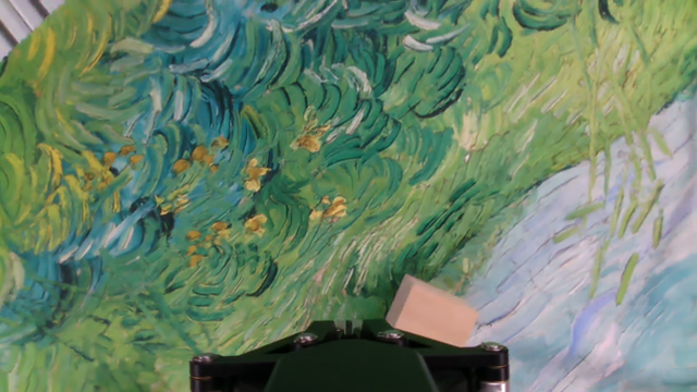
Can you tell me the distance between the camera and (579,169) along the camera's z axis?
0.474 meters

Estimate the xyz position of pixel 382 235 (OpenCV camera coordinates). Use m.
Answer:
(0.029, 0.032, 0.472)

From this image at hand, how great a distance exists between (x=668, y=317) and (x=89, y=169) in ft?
1.872

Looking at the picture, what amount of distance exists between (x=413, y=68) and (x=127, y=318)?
36.2 cm

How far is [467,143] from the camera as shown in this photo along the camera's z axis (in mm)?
473

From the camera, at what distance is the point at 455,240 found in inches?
18.63

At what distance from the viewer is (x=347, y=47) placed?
471 millimetres

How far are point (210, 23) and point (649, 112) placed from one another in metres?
0.428

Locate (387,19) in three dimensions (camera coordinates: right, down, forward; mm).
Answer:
(33, -175, 471)

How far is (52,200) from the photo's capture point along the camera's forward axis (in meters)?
0.467

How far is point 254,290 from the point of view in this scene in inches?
18.52

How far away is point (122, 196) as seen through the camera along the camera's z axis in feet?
1.537

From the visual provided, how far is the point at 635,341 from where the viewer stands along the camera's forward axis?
47.4cm

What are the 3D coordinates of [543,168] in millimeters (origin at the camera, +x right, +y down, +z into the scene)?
(184, -33, 473)

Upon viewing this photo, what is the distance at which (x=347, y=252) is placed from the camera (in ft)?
1.549

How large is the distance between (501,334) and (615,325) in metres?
0.111

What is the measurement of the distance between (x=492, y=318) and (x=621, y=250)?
13.9 centimetres

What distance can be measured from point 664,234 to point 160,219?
48.3cm
